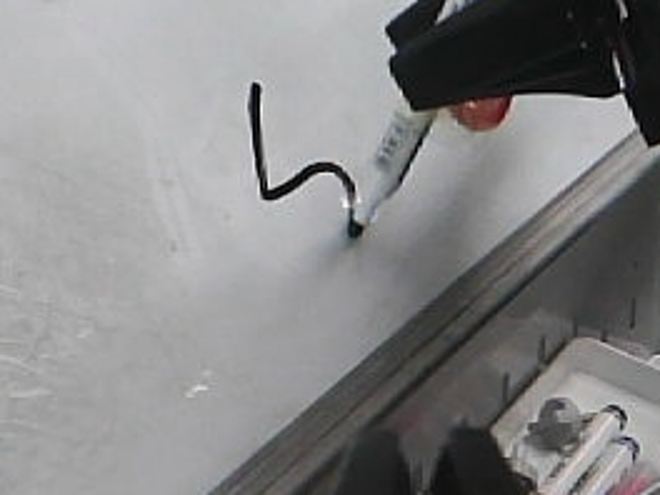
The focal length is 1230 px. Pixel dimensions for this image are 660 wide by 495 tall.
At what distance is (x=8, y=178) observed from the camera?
38.5cm

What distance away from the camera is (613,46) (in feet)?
1.193

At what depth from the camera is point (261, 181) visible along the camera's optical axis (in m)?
0.443

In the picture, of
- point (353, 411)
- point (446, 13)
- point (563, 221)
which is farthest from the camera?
point (563, 221)

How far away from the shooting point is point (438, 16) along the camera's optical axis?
0.406 m

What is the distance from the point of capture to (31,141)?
1.294ft

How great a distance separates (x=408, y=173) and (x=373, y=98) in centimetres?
3.3

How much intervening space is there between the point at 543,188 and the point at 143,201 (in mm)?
200

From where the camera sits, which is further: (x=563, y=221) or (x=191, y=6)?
(x=563, y=221)

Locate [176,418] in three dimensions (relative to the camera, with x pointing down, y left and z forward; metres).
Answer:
(0.053, 0.047, 0.391)

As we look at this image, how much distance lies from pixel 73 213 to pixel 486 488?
12.30 inches

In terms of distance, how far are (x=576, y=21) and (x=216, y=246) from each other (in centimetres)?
14.3

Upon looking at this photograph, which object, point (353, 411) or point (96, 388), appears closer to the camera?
point (96, 388)

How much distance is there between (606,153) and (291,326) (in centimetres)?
21.5

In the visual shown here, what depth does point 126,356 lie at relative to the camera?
388mm

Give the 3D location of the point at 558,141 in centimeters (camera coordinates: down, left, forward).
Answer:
(-4.8, -10.4, 55.4)

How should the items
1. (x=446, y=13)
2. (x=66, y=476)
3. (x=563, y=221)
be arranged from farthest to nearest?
1. (x=563, y=221)
2. (x=446, y=13)
3. (x=66, y=476)

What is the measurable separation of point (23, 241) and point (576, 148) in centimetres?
27.5

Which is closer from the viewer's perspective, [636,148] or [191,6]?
[191,6]

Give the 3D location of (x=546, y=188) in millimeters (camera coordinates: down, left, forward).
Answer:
(-26, -95, 536)

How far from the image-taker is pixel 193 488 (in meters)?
0.385

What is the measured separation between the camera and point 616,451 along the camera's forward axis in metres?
0.629

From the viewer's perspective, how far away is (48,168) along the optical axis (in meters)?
0.395
